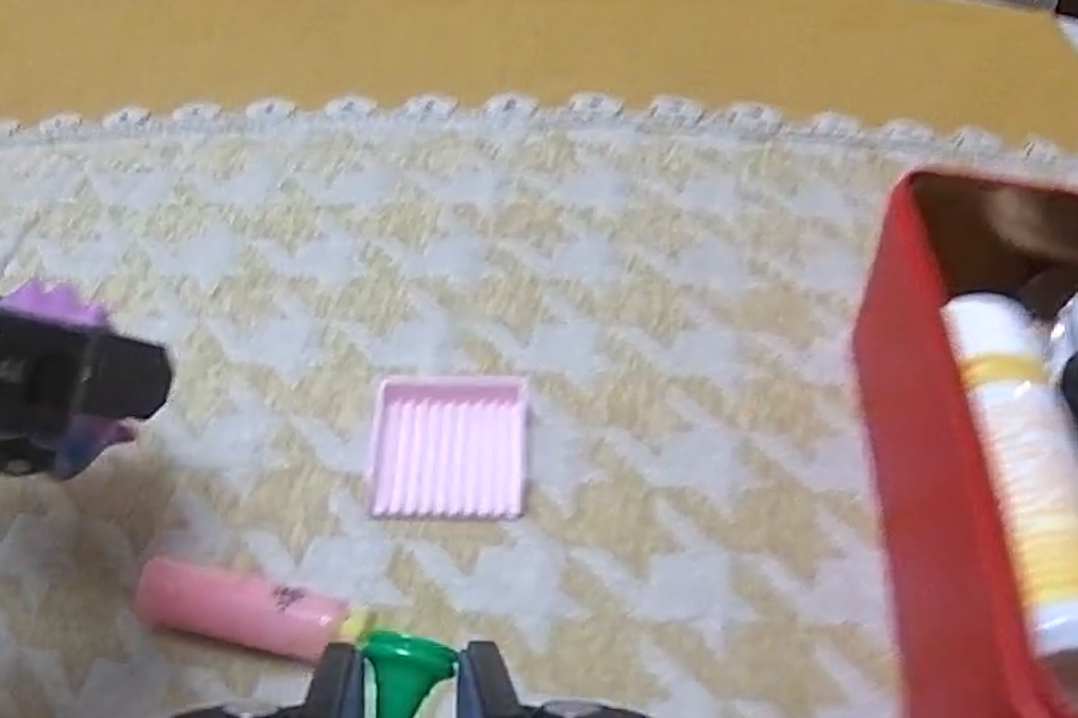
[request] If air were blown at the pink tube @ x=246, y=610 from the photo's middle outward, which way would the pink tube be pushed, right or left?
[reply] left
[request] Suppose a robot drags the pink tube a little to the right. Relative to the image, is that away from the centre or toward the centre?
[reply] toward the centre
